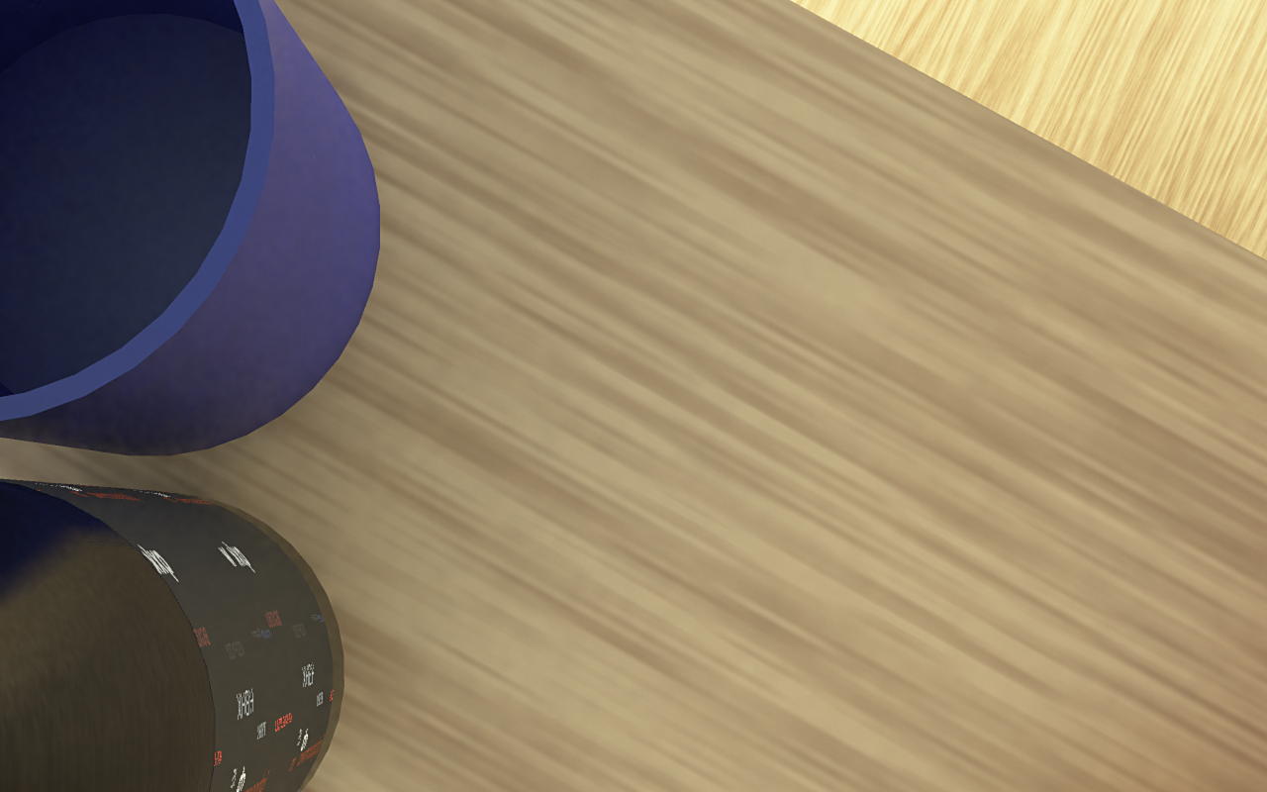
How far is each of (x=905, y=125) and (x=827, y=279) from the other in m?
0.032

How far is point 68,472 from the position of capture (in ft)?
1.271

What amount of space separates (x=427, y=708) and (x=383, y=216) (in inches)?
3.50

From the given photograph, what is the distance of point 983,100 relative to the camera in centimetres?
90.3

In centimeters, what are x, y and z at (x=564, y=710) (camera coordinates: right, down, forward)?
(-1.2, 5.6, 38.5)

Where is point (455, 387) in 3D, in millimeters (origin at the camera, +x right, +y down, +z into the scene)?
(-32, -2, 388)

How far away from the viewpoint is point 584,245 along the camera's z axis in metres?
0.390

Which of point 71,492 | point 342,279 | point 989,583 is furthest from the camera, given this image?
point 989,583

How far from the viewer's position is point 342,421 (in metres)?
0.388

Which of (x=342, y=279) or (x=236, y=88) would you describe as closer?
(x=342, y=279)

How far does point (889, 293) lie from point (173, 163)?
13.1 centimetres

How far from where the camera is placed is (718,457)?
38.7cm

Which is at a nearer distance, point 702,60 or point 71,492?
point 71,492

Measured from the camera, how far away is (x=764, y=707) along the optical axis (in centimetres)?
38.5

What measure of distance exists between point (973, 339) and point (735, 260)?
1.78 inches

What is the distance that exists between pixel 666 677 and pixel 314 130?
0.418 ft

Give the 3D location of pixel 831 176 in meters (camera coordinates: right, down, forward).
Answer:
(0.036, -0.040, 0.391)

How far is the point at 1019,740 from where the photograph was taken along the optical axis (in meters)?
0.384

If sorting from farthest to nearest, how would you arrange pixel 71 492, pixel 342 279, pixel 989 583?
pixel 989 583, pixel 342 279, pixel 71 492

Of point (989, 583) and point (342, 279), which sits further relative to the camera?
point (989, 583)

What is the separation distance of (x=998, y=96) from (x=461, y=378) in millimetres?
560

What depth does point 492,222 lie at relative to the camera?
1.280 feet

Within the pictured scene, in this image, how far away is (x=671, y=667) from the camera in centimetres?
38.5
